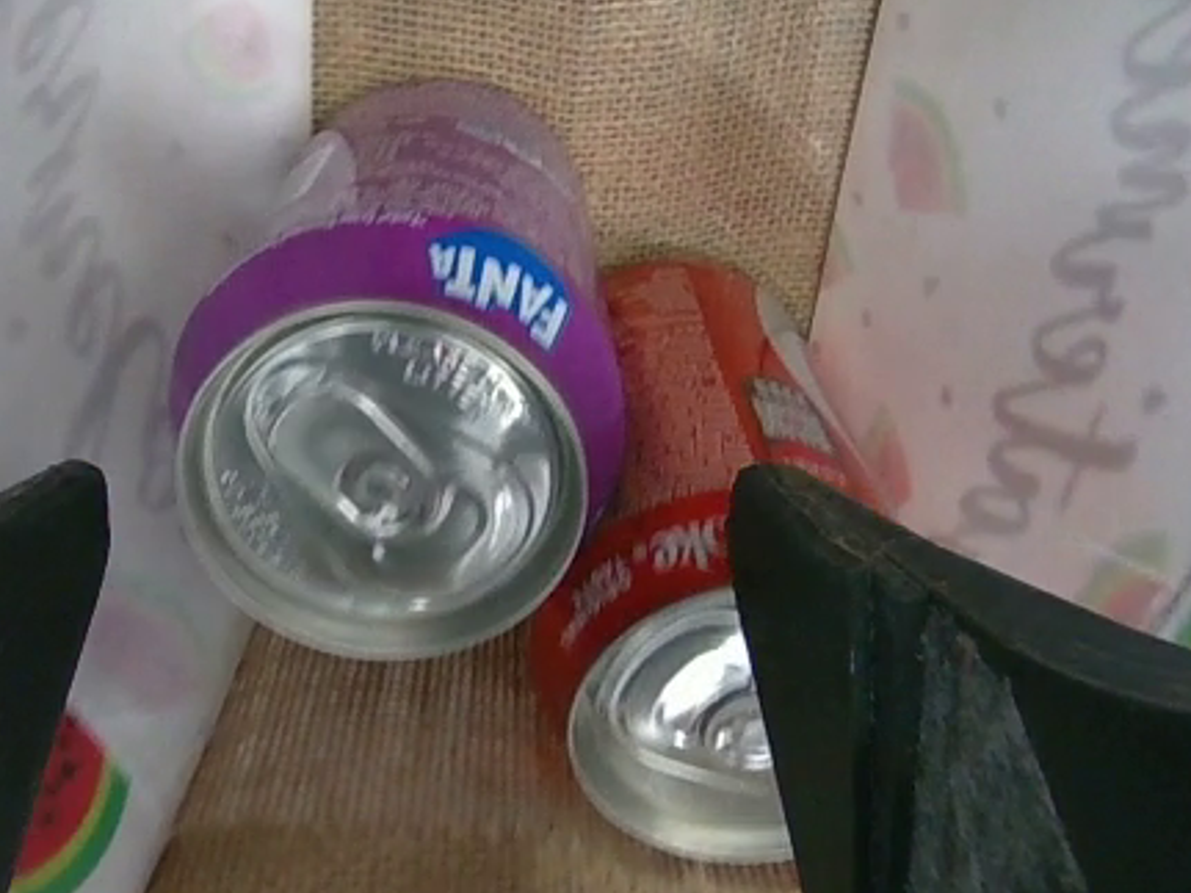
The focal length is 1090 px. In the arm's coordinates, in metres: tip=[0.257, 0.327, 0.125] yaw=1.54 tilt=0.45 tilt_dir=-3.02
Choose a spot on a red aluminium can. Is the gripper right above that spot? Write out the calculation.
Red aluminium can: pixel (636, 651)
Where the gripper would land: (418, 481)
Offset right in the picture ≈ 0.031 m
Offset up in the picture ≈ -0.024 m
Picture right, in the arm's axes = (cos(yaw), sin(yaw)) = (cos(1.54), sin(1.54)) = (0.031, 1.000)
Picture up, in the arm's axes = (-sin(yaw), cos(yaw)) = (-1.000, 0.031)
Move = offset right · picture right + offset up · picture up = 0.031 · (0.031, 1.000) + (-0.024) · (-1.000, 0.031) = (0.025, 0.030) m
New position = tip + move = (0.257, 0.327) + (0.025, 0.030) = (0.282, 0.357) m
Distance to move = √(0.025² + 0.030²) = 0.039 m
Lined up (within 0.02 m)? 0.039 ≥ 0.02, so no
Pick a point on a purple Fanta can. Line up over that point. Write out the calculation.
Purple Fanta can: pixel (399, 396)
Where the gripper would land: (418, 481)
Offset right in the picture ≈ -0.002 m
Offset up in the picture ≈ 0.015 m
Picture right, in the arm's axes = (cos(yaw), sin(yaw)) = (cos(1.54), sin(1.54)) = (0.031, 1.000)
Picture up, in the arm's axes = (-sin(yaw), cos(yaw)) = (-1.000, 0.031)
Move = offset right · picture right + offset up · picture up = -0.002 · (0.031, 1.000) + 0.015 · (-1.000, 0.031) = (-0.015, -0.002) m
New position = tip + move = (0.257, 0.327) + (-0.015, -0.002) = (0.242, 0.325) m
Distance to move = √((-0.015)² + (-0.002)²) = 0.015 m
Lined up already (within 0.02 m)? 0.015 < 0.02, so yes
